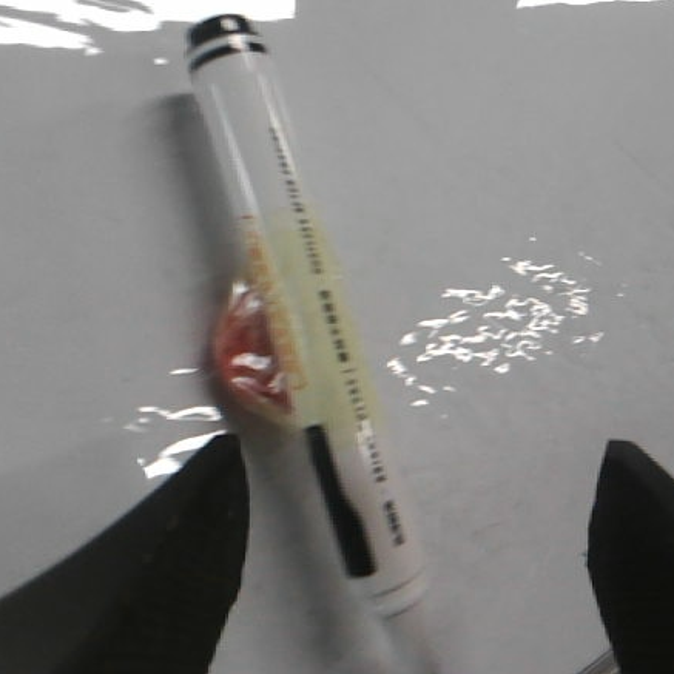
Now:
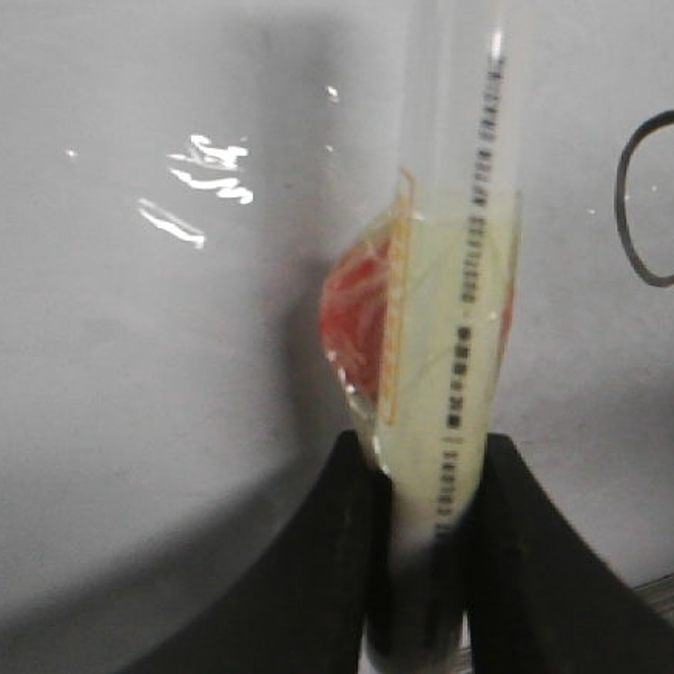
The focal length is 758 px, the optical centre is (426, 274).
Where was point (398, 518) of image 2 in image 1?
moved
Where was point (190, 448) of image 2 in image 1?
hidden
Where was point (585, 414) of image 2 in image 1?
[517, 492]
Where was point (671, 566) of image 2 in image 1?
hidden
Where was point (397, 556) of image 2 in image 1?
moved
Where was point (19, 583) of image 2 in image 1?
out of view
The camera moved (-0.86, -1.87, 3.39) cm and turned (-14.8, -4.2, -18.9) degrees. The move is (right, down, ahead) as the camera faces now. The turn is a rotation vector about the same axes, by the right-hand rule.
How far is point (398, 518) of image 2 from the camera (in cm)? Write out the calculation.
Match in image 1: it moved, so can't triangulate
Estimated depth ≈ 10.0 cm
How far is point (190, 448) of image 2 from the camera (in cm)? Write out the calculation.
Match in image 1: hidden, so can't triangulate
Estimated depth ≈ 12.7 cm
